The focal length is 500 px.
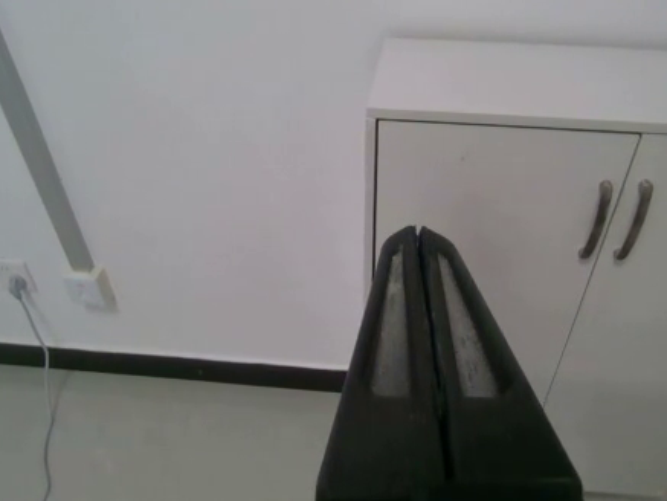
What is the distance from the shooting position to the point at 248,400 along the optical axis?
3.922 feet

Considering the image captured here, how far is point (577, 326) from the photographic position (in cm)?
63.0

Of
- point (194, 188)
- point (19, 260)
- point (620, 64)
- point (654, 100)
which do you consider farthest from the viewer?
point (19, 260)

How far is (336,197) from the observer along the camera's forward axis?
0.909 m

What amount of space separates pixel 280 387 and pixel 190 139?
0.631m

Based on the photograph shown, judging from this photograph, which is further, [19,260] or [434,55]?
[19,260]

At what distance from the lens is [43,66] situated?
2.788ft

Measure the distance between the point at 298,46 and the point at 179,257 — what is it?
0.495 meters

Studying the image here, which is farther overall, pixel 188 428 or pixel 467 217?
pixel 188 428

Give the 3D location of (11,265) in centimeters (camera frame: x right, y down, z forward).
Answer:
(-67.9, 3.2, 111.3)

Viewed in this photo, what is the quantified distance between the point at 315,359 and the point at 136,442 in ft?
1.412

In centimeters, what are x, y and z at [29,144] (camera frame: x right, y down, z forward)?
(-52.7, -18.4, 92.1)

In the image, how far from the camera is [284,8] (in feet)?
2.434

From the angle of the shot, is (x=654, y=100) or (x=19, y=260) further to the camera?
(x=19, y=260)

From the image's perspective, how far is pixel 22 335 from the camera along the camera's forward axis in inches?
49.24

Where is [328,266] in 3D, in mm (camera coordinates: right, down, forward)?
(-8, 33, 1004)

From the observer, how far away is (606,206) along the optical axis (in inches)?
20.31

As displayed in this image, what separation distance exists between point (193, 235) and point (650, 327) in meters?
0.799

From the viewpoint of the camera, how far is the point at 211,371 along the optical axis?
122.0cm

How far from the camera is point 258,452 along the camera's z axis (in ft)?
3.599

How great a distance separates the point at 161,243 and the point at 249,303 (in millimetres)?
216

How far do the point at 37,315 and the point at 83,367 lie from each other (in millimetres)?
169

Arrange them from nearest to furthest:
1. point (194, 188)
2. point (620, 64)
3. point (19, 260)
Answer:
point (620, 64) < point (194, 188) < point (19, 260)
